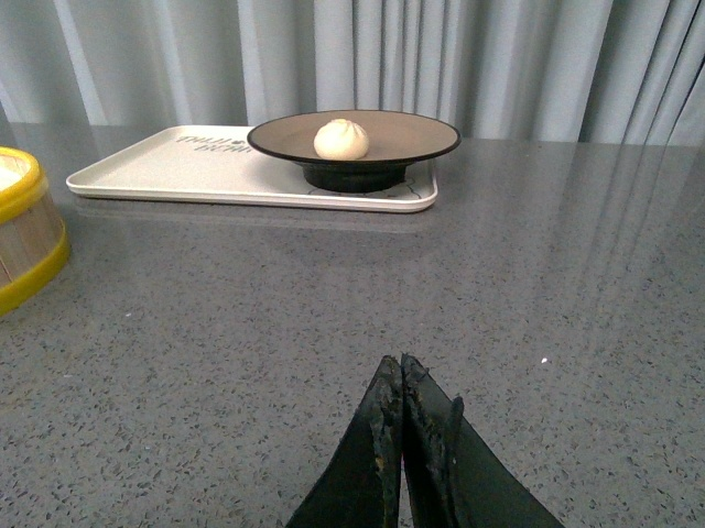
Does the point at [130, 283] lie beyond 160 mm of the camera? Format: JSON
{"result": true}

Estimate the distance from the camera to the point at [457, 438]. Use mm. Roughly is fine. Format: JSON
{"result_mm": 71}

Depth to the point at [269, 219], please. Use mm. Roughly is fine. Format: JSON
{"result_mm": 398}

